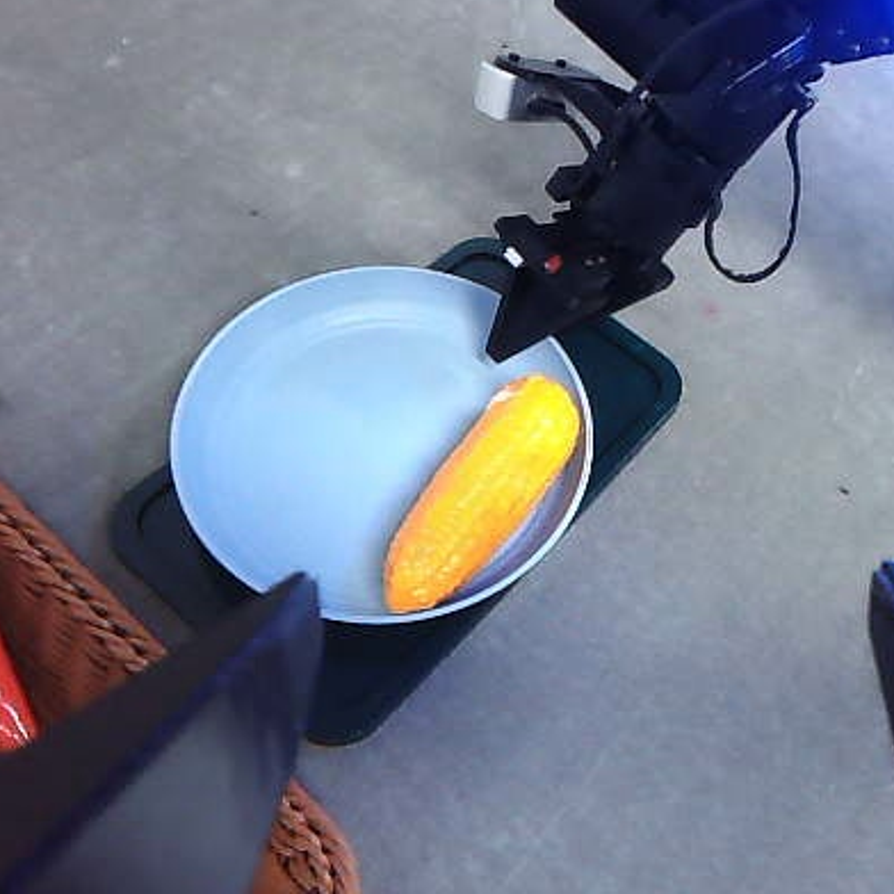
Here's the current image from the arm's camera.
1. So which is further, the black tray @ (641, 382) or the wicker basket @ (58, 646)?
The black tray is farther.
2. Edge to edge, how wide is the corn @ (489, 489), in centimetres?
4.7 centimetres
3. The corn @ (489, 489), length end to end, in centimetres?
Maybe 13.6 centimetres.
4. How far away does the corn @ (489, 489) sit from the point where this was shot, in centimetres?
Close to 48.6 centimetres.
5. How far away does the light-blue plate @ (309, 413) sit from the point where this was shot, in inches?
21.2 inches or so.
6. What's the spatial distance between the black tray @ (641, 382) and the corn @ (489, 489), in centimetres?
The distance is about 13.2 centimetres.
